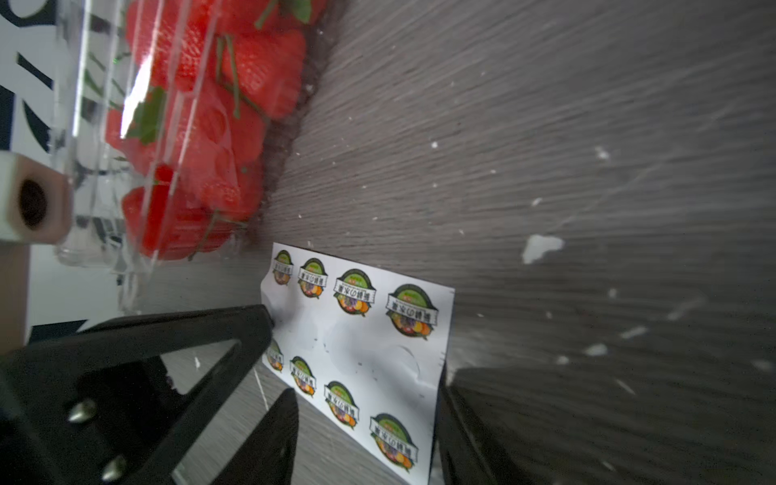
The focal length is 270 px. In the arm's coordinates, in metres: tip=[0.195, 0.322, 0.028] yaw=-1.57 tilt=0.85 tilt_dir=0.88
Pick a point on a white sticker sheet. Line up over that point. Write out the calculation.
White sticker sheet: at (357, 357)
Spot straight below the gripper: (375, 399)
Error right in the picture ≈ -0.022 m
Error up in the picture ≈ 0.005 m
Picture right, in the arm's axes = (cos(yaw), sin(yaw)) = (cos(-1.57), sin(-1.57)) = (0.001, -1.000)
Picture up, in the arm's axes = (-sin(yaw), cos(yaw)) = (1.000, 0.001)
Move = error right · picture right + error up · picture up = -0.022 · (0.001, -1.000) + 0.005 · (1.000, 0.001) = (0.005, 0.022) m
New position = tip + move = (0.195, 0.322) + (0.005, 0.022) = (0.200, 0.344) m
Distance to move = √(0.005² + 0.022²) = 0.023 m
Lined up before the move (within 0.02 m)? 0.023 ≥ 0.02, so no
